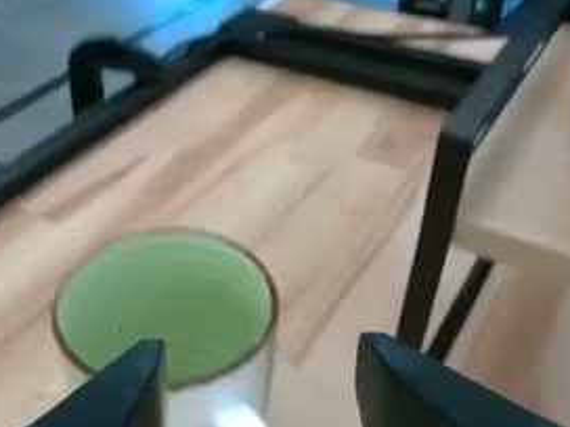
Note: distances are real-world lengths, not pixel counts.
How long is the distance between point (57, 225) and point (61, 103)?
80.94 inches

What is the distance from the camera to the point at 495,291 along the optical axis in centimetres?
43.3

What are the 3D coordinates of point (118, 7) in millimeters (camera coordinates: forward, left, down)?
(3129, 781, -959)

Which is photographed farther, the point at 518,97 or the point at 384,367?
the point at 518,97

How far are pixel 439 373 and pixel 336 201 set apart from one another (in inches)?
16.13

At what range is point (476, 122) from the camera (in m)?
0.229

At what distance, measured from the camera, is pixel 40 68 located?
2.597 metres

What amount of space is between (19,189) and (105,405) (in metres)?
0.446

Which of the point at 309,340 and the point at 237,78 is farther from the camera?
the point at 237,78

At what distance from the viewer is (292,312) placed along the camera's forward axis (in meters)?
0.405

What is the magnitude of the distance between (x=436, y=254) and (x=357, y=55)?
0.448 meters

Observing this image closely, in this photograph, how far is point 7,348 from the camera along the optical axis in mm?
366

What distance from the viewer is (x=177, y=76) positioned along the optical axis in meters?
0.622

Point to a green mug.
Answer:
[164, 350]

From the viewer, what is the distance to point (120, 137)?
554 millimetres

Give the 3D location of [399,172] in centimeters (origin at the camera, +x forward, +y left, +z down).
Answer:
(53.4, -8.4, -3.0)

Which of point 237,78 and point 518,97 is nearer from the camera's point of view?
point 518,97

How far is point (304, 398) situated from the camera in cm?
35.5
